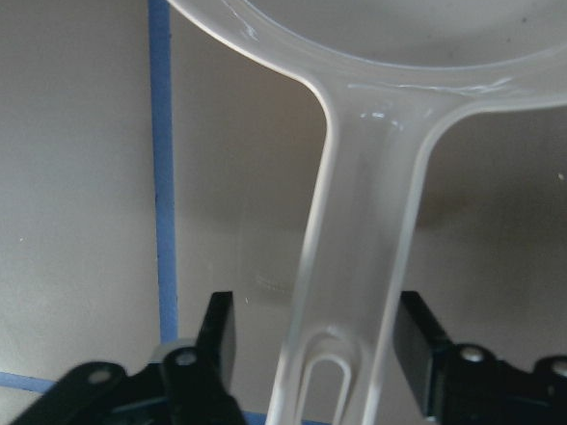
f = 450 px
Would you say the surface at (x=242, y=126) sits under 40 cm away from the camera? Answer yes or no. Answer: yes
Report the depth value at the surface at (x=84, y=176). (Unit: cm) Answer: 22.2 cm
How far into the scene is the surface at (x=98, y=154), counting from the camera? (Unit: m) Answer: 0.218 m
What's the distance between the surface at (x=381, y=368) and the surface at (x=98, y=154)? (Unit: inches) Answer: 6.3 in
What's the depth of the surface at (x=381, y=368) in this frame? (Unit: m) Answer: 0.153 m
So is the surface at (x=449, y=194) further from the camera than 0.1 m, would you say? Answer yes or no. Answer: yes
